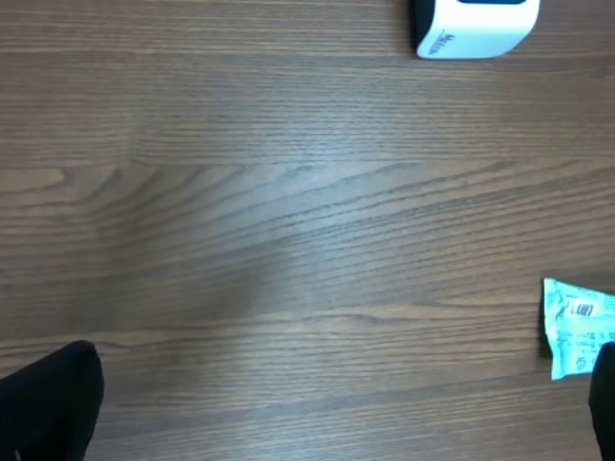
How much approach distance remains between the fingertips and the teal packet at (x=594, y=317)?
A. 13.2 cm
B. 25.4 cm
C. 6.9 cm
B
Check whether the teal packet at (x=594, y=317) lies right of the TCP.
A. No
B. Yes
B
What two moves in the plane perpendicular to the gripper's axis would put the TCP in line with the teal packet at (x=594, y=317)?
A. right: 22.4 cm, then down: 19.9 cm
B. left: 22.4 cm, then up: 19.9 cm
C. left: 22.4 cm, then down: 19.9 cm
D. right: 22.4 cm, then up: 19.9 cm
A
